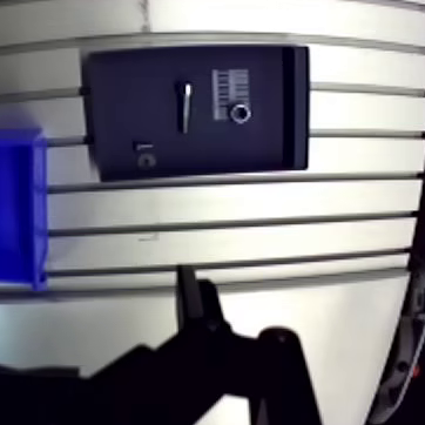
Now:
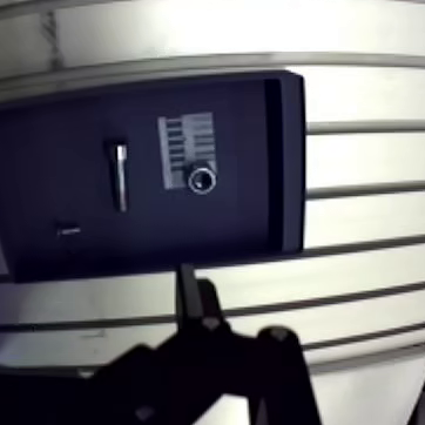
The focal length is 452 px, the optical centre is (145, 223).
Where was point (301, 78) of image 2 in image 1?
[307, 49]
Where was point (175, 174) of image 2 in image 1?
[221, 109]
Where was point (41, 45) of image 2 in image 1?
[136, 15]
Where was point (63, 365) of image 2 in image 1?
[123, 266]
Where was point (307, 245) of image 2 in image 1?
[310, 168]
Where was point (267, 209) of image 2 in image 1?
[282, 140]
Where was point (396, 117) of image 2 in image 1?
[371, 83]
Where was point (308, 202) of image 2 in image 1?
[311, 137]
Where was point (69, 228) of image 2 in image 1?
[145, 144]
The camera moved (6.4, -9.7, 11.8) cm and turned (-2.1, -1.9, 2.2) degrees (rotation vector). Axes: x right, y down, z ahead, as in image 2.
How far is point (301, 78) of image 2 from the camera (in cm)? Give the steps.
In image 1: (307, 49)
Lens distortion: too large to triangulate
Estimated depth ≈ 25.2 cm
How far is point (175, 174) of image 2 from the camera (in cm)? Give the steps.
In image 1: (221, 109)
Lens distortion: too large to triangulate
Estimated depth ≈ 30.4 cm
